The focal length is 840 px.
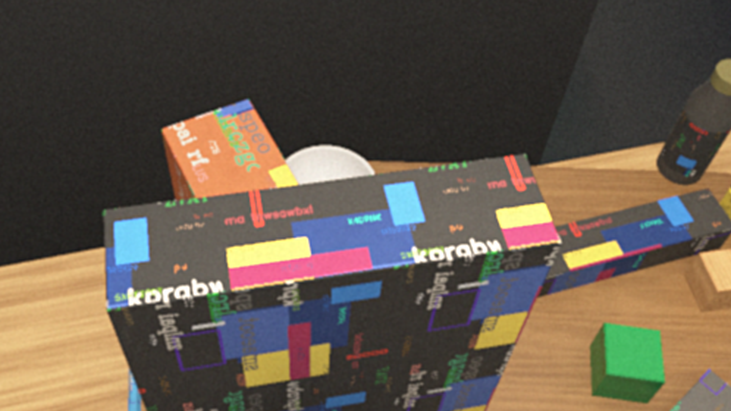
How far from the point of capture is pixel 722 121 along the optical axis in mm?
733

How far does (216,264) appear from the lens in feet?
1.223

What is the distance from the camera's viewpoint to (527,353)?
0.697 metres

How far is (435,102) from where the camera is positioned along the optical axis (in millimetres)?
1251

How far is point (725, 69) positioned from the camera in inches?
28.20

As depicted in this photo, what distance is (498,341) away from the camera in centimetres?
46.8

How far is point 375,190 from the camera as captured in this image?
1.317ft

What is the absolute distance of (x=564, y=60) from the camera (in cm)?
125.4

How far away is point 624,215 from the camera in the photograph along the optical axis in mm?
739
